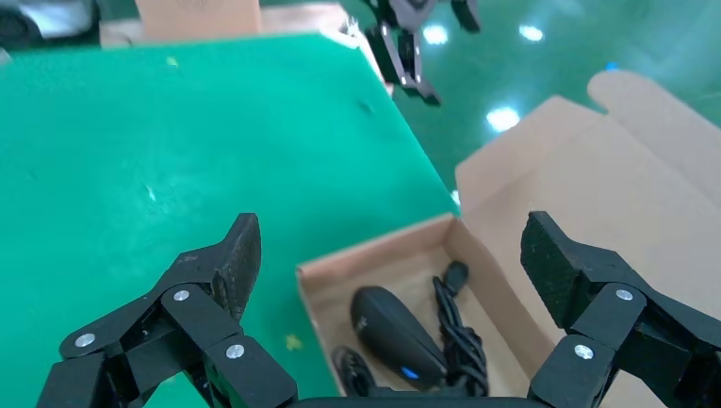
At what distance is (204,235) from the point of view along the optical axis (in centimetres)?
45.7

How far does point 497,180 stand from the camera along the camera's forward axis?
16.84 inches

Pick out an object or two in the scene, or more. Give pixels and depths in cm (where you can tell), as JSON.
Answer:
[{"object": "cable", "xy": [460, 328]}, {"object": "box", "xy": [370, 248], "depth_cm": 42.6}, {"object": "mouse", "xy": [393, 334], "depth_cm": 35.5}]

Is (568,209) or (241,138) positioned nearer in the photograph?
(568,209)

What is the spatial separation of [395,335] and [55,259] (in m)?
0.350

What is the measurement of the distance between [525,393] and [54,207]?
1.746 feet

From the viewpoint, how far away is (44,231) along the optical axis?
0.434m

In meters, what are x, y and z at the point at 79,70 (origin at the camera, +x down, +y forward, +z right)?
(-0.198, 0.611, -0.416)

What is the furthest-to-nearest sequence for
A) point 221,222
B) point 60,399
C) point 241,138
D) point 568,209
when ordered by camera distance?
point 241,138
point 221,222
point 568,209
point 60,399

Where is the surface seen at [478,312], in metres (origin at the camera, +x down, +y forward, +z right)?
(0.116, 0.436, 0.126)

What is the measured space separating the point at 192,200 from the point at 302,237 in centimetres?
13.7

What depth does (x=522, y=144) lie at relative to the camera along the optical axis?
0.421 meters

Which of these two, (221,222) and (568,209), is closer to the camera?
(568,209)

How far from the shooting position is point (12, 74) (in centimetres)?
58.4

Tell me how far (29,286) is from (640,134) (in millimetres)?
596

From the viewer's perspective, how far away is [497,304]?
0.419 meters

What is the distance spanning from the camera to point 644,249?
346mm

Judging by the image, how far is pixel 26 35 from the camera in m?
1.739
